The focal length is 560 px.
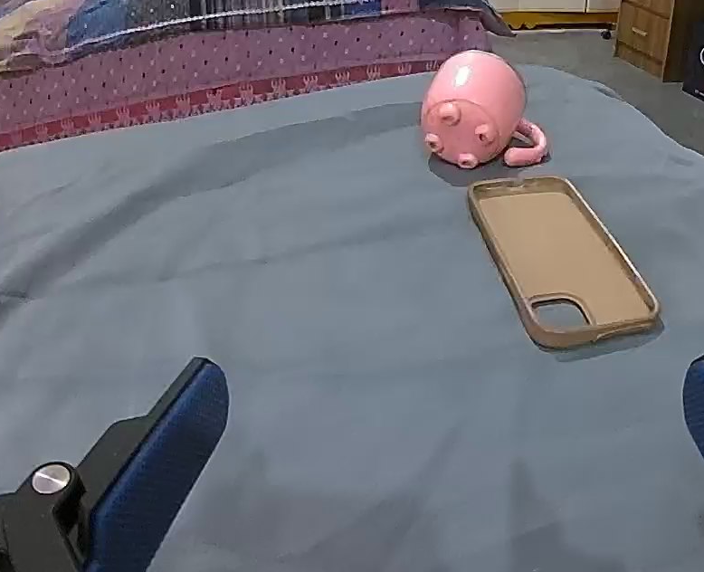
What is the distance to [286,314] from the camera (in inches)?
11.88

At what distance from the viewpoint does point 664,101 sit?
68.58 inches

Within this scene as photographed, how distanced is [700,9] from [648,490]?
7.447 feet

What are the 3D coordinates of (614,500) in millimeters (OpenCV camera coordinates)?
(100, 90, 196)

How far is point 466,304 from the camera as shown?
295 millimetres

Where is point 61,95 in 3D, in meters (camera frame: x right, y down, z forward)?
(-0.706, -0.413, 1.145)

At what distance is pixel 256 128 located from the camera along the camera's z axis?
1.540 feet

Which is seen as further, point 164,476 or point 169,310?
point 169,310

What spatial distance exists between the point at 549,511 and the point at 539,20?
2909 mm

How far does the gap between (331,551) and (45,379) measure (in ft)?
0.595

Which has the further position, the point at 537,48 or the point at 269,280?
the point at 537,48

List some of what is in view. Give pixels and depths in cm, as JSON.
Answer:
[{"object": "tan phone case", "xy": [559, 261], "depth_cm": 31.1}, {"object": "pink pig-shaped mug", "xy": [476, 111], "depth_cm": 38.1}, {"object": "table", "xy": [318, 356], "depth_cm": 27.7}, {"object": "striped quilt", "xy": [164, 12], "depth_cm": 111.6}]

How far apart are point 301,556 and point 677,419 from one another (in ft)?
0.564

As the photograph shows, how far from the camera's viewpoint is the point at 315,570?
0.629ft

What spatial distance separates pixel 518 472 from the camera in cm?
21.5

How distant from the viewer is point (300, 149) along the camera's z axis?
43.9 centimetres

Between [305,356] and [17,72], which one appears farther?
[17,72]

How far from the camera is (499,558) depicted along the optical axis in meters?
0.187
